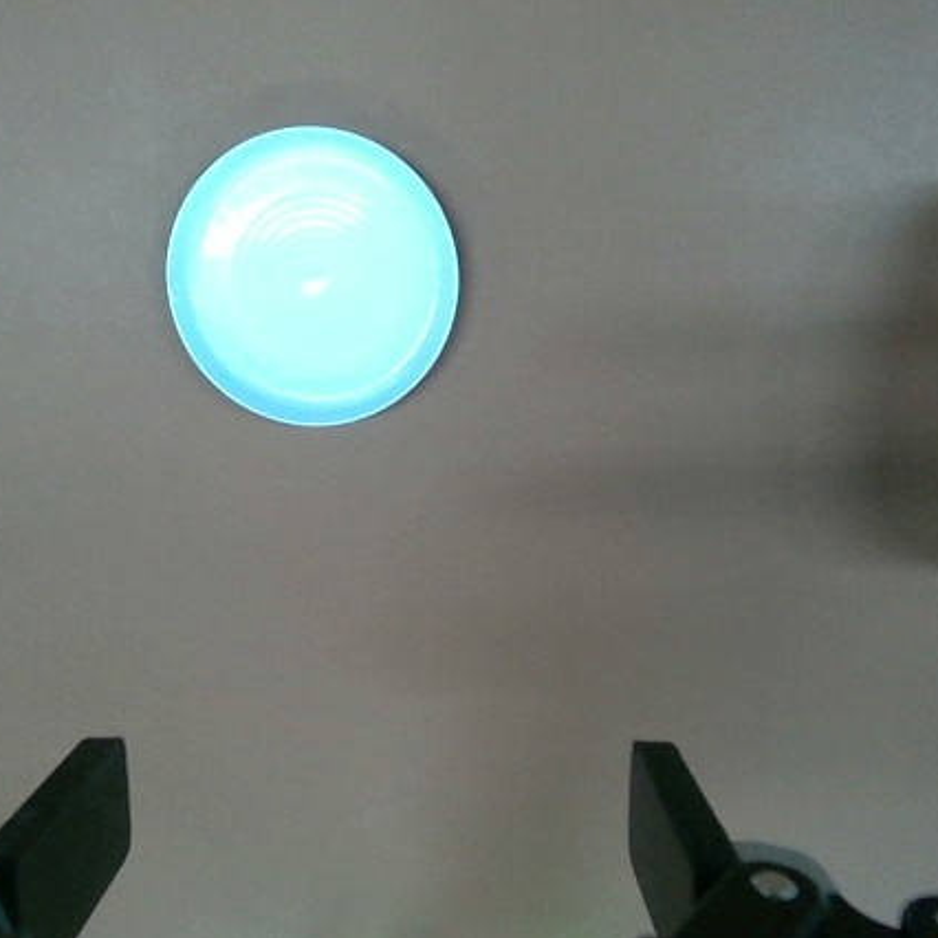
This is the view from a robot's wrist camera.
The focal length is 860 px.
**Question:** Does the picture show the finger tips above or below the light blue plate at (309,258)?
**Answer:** below

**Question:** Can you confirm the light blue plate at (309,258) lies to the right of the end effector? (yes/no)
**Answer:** no

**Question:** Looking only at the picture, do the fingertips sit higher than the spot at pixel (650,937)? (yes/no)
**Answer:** yes

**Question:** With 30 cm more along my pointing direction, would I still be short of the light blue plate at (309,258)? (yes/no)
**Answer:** yes

